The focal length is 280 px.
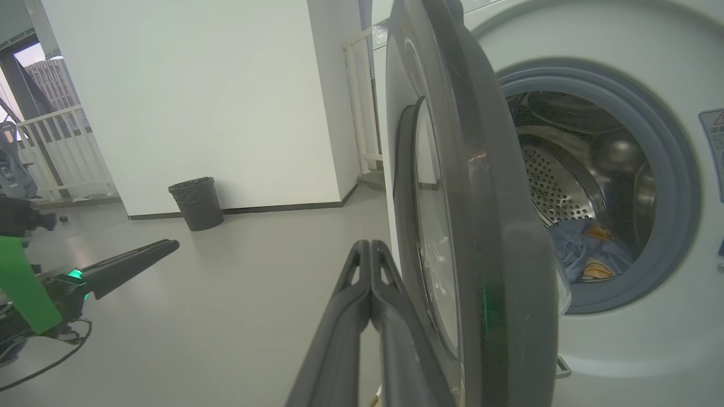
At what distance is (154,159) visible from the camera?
73.36 inches

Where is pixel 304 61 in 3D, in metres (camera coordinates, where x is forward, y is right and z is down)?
(1.480, -0.301, -0.880)

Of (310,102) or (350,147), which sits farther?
(350,147)

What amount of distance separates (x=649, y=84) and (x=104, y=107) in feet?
8.28

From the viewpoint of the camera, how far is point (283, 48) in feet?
4.82

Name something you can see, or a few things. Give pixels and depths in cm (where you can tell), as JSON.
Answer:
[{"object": "dark waste bin", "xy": [195, 200], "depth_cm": 168.6}, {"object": "door", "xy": [486, 198]}]

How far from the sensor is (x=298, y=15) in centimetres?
140.2

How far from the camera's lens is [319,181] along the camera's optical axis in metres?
1.80

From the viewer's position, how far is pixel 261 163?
1761 mm

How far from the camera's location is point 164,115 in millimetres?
1709

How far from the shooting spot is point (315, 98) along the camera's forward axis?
1560 millimetres

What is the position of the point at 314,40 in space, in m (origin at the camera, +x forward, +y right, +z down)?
(1.448, -0.238, -0.974)

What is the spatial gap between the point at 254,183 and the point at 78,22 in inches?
53.44

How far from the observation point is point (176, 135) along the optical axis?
5.774ft

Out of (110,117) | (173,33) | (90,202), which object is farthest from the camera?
(90,202)

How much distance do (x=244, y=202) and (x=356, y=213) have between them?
0.77 m

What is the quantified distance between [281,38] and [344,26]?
0.50 metres

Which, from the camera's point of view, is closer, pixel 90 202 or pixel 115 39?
pixel 115 39
